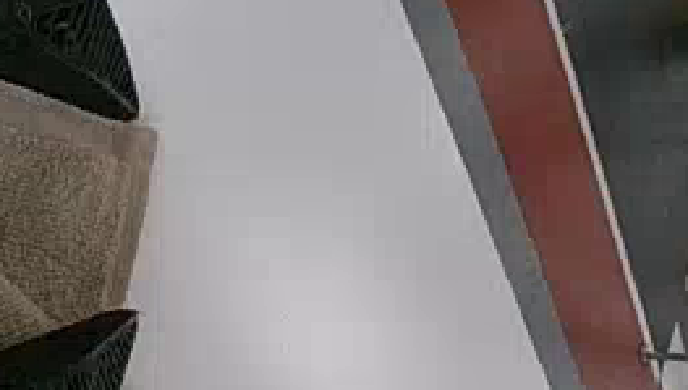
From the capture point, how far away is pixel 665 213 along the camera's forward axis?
373.9 centimetres

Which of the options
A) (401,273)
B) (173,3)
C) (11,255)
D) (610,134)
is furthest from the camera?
(610,134)

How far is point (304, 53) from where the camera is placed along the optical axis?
0.980 ft

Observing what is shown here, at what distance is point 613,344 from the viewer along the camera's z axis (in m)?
2.79

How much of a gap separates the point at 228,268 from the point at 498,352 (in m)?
0.23

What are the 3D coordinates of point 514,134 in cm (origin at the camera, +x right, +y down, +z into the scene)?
(66.0, -23.3, 221.2)

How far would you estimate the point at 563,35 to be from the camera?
8.942ft

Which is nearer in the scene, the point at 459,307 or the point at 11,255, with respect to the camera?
the point at 11,255

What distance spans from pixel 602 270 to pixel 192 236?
9.462ft

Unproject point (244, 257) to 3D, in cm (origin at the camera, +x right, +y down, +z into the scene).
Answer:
(-4.6, 2.9, 26.4)

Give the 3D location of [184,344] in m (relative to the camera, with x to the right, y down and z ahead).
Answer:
(-0.068, 0.064, 0.239)

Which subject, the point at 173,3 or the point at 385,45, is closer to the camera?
the point at 173,3

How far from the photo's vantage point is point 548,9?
2.62m

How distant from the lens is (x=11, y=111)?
205 millimetres

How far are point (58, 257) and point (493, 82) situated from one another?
6.844ft

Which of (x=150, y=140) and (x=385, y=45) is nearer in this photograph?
(x=150, y=140)

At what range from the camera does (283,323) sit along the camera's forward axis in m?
0.28

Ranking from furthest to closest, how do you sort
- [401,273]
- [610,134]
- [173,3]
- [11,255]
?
1. [610,134]
2. [401,273]
3. [173,3]
4. [11,255]

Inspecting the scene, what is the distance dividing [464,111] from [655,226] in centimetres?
227.0

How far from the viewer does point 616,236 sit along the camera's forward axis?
297.3 centimetres

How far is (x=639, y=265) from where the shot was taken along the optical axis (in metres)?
3.23

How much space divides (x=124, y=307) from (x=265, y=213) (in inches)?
3.16

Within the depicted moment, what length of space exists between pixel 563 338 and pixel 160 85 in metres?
2.44
